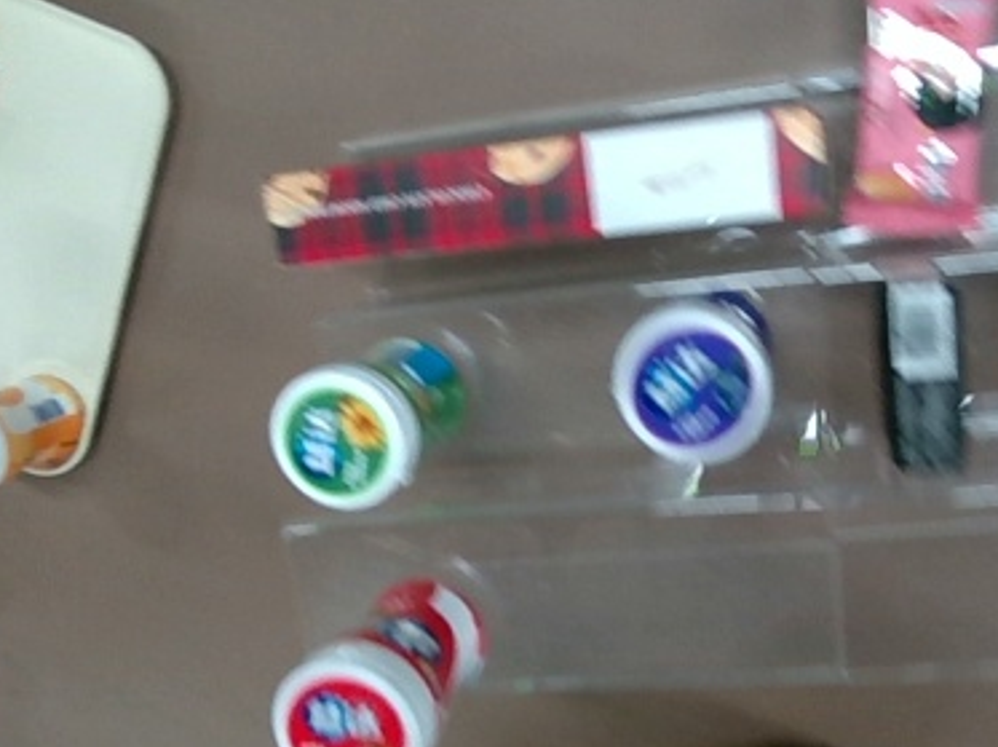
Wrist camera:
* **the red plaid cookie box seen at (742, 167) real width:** 4.2 cm
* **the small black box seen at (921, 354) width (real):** 2.7 cm
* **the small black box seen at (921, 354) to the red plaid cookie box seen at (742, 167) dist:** 10.2 cm
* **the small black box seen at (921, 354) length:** 7.2 cm
